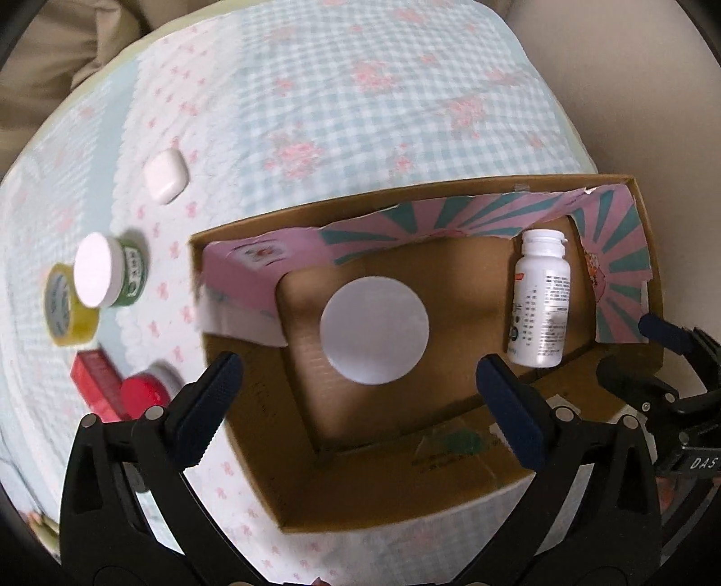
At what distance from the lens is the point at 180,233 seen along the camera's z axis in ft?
0.697

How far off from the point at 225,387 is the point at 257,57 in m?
0.337

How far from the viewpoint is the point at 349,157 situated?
0.715 feet

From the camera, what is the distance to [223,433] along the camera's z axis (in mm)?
197

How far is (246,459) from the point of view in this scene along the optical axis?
0.108 metres

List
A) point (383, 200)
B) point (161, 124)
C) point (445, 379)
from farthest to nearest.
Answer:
point (161, 124) > point (445, 379) > point (383, 200)

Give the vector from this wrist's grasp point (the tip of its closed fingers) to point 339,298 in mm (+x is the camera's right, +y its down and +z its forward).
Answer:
(-12, -23, 31)

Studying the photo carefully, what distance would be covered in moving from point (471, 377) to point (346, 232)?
154 mm

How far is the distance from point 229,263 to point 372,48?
0.283 metres

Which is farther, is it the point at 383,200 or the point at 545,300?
the point at 545,300

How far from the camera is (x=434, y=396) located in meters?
0.199

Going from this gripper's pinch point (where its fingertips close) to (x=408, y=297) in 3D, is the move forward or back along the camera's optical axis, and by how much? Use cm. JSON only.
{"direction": "forward", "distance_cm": 3.5}

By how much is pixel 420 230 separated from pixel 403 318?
0.056 m

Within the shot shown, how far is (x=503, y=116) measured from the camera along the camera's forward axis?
8.93 inches

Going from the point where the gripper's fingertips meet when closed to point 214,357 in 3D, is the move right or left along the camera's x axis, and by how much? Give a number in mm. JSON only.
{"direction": "left", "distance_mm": 68}

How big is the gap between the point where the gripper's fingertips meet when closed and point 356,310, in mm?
35

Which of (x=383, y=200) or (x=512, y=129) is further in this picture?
(x=512, y=129)

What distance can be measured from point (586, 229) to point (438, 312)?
0.565ft

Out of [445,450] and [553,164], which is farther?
[553,164]

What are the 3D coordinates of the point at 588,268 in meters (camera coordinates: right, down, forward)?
(0.224, -0.009, 0.203)

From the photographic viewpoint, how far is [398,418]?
0.644ft

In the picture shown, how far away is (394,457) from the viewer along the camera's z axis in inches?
6.45

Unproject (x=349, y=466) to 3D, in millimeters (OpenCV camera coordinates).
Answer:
(-7, 134, 165)

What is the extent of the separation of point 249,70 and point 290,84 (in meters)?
0.063

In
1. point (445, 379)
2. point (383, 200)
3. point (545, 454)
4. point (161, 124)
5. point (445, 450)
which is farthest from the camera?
point (161, 124)

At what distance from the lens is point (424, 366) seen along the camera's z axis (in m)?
0.201

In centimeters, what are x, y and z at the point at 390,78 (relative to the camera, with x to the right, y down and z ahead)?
(3.1, -20.4, 22.8)
